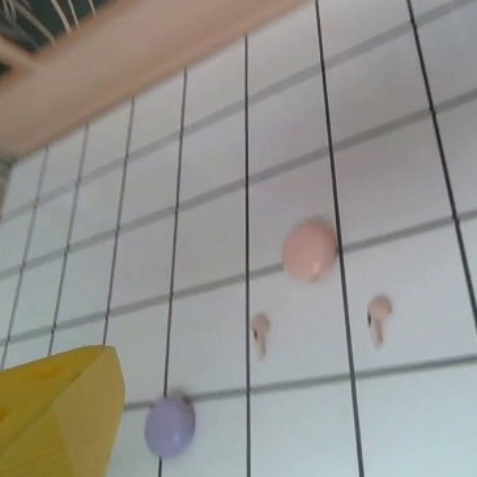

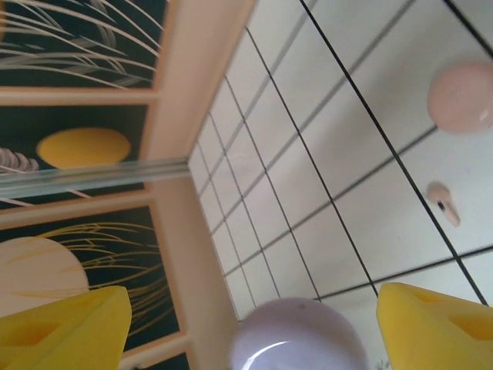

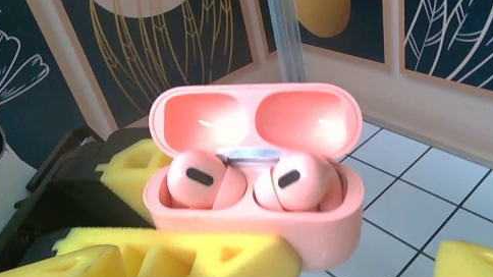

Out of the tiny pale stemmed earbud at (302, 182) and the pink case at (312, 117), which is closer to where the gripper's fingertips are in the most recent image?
The tiny pale stemmed earbud.

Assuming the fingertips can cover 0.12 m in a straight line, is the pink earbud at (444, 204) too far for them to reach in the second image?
Yes.

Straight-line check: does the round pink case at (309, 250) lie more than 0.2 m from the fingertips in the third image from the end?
Yes.

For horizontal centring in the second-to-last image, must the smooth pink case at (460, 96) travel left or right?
Left.

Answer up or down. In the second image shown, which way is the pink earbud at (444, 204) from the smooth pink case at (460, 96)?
Down.

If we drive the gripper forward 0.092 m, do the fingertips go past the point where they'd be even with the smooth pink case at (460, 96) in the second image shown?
No.

